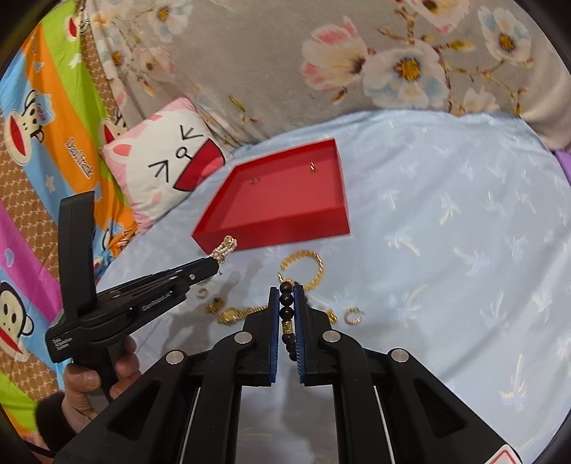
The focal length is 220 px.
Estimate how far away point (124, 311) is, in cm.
10.1
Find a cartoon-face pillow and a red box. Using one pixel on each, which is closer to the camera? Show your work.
Cartoon-face pillow: pixel (163, 158), depth ≈ 52.9 cm
Red box: pixel (272, 200), depth ≈ 41.5 cm
Depths: 41.5 < 52.9
Answer: red box
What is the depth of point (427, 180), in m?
0.299
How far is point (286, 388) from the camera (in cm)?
17.7
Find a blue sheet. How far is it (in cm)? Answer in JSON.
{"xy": [455, 263], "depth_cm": 19.7}
